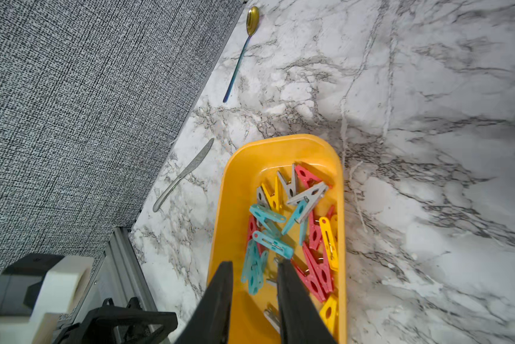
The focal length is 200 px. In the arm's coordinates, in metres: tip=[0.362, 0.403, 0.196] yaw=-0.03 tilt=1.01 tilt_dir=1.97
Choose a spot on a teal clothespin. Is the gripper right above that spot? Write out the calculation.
Teal clothespin: at (270, 242)
Where the gripper would land: (339, 263)
Offset right in the image ≈ -0.086 m
Offset up in the image ≈ 0.022 m
Image right, in the arm's axes = (cos(yaw), sin(yaw)) = (cos(-0.03), sin(-0.03)) = (1.000, -0.030)
Image up, in the arm's axes = (-sin(yaw), cos(yaw)) = (0.030, 1.000)
Move = offset right · image right + offset up · image up = -0.086 · (1.000, -0.030) + 0.022 · (0.030, 1.000) = (-0.085, 0.025) m
New position = tip + move = (0.362, 0.403) + (-0.085, 0.025) = (0.277, 0.428) m
Length of the move = √((-0.085)² + 0.025²) = 0.089 m
Lined up (within 0.02 m)? 0.089 ≥ 0.02, so no
